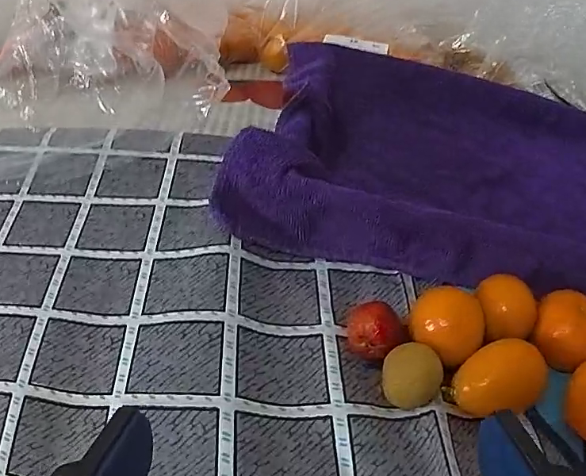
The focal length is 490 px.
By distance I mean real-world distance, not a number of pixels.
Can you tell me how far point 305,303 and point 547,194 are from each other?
0.20 meters

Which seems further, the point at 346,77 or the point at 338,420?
the point at 346,77

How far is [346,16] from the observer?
407 millimetres

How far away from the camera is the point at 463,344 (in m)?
0.18

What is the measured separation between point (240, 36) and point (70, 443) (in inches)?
14.38

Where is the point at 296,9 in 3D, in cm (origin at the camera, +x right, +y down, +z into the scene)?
(0.1, -20.4, 40.1)

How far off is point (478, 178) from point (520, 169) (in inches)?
1.85

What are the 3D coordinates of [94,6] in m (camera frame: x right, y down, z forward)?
(-0.150, -0.178, 0.319)

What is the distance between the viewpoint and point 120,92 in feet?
0.99

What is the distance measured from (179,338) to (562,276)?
182 millimetres

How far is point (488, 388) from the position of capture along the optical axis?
0.17 metres

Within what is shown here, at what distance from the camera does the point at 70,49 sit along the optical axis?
0.30m

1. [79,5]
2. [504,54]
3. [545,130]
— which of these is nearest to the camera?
[79,5]

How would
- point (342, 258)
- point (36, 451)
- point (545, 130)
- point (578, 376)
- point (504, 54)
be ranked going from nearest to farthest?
point (36, 451), point (578, 376), point (342, 258), point (545, 130), point (504, 54)

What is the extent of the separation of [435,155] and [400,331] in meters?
0.17

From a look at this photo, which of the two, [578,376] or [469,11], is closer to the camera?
[578,376]

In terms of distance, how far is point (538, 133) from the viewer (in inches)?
14.28

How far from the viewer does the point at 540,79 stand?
1.260ft

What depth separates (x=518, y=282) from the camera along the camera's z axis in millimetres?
204

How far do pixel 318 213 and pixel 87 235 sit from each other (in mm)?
116

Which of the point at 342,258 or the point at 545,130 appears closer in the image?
the point at 342,258

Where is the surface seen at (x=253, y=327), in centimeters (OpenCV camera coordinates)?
(-1.6, 3.7, 19.9)

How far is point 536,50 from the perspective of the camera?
410mm
